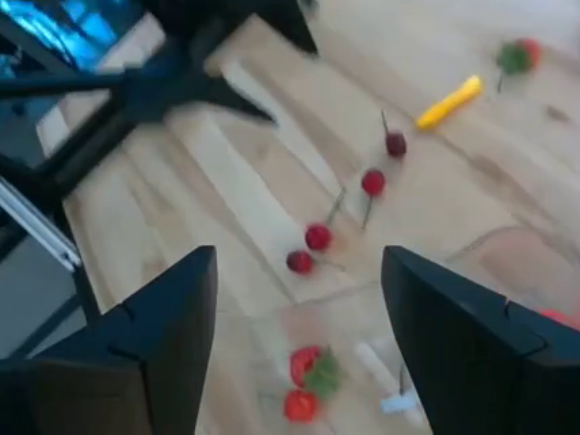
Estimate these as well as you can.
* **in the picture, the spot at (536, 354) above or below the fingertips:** below
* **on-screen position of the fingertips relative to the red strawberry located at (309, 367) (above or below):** above
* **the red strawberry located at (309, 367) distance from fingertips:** 24.5 cm
